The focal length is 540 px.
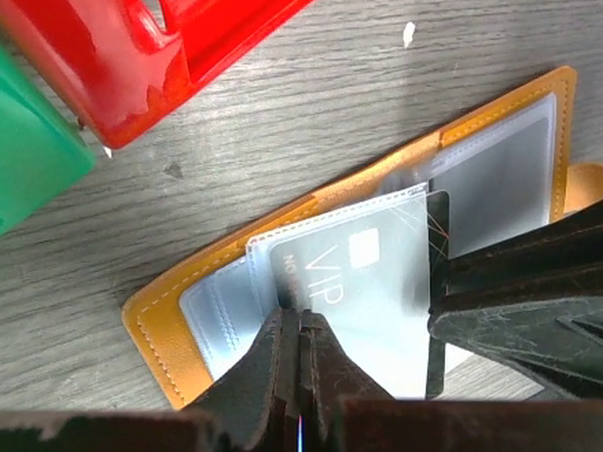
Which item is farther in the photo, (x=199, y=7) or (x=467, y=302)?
(x=467, y=302)

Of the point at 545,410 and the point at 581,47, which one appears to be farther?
the point at 581,47

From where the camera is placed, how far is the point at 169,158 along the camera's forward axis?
0.12 meters

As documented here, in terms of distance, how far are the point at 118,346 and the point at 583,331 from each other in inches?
4.74

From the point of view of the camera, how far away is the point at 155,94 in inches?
2.77

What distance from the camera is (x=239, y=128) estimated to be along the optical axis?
12.6 cm

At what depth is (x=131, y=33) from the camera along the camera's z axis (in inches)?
2.25

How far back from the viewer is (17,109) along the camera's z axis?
0.178ft

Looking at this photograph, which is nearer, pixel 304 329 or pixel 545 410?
pixel 545 410

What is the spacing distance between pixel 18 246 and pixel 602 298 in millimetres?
134

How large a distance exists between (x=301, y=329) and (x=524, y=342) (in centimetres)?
6.9

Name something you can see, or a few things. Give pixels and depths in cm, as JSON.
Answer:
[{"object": "pale credit card", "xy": [364, 267], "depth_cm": 15.5}]

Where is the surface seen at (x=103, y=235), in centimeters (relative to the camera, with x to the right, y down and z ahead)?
(-4.4, 0.2, 12.0)

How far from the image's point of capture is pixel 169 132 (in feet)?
0.39

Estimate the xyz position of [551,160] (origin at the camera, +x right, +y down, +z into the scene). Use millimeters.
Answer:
(87, -23, 188)

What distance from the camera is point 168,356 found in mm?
137

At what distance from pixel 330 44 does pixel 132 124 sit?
7.0 cm

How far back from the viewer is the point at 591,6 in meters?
0.17
